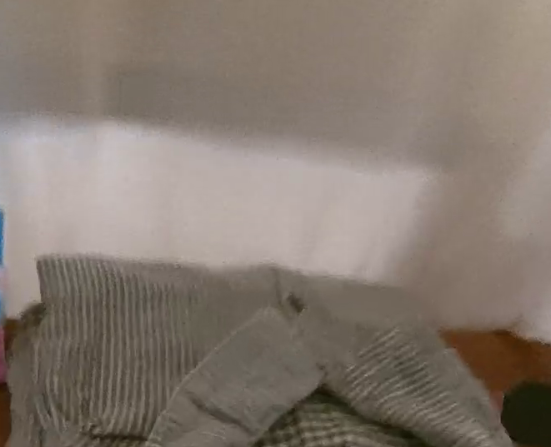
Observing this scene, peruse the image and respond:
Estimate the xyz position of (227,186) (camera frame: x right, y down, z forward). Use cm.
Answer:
(-2.5, -2.0, 33.4)

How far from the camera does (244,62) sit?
29.3 cm

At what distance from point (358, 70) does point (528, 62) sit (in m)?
0.098

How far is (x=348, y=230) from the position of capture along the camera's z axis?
368 millimetres

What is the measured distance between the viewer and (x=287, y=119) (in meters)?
0.317

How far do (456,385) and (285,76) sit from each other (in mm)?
174

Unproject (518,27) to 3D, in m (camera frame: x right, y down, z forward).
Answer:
(0.128, -0.108, 0.303)

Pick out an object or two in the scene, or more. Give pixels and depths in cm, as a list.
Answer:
- green-and-white striped garment [196,437]: 21.9 cm

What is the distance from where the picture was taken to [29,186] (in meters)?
0.306

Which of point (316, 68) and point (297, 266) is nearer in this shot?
point (316, 68)

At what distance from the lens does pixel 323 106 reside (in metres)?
0.316

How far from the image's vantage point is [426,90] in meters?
0.320

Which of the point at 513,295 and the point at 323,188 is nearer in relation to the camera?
the point at 323,188

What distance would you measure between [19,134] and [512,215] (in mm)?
293

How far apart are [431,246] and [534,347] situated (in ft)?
0.468

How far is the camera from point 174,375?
0.815 ft

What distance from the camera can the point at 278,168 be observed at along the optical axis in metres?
0.334

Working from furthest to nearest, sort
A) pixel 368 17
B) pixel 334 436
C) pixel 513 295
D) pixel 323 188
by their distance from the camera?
pixel 513 295 > pixel 323 188 > pixel 368 17 > pixel 334 436
